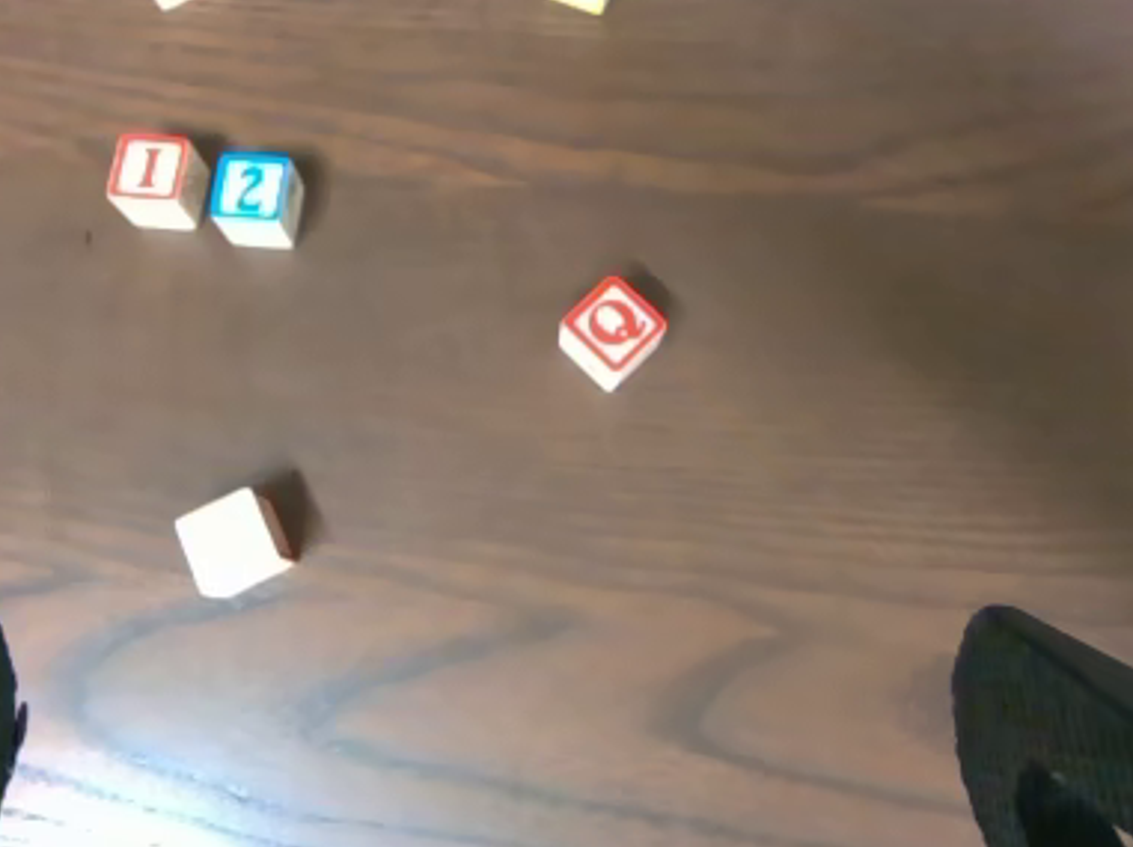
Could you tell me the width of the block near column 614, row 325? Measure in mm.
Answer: approx. 36 mm
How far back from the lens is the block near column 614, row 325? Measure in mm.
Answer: approx. 373 mm
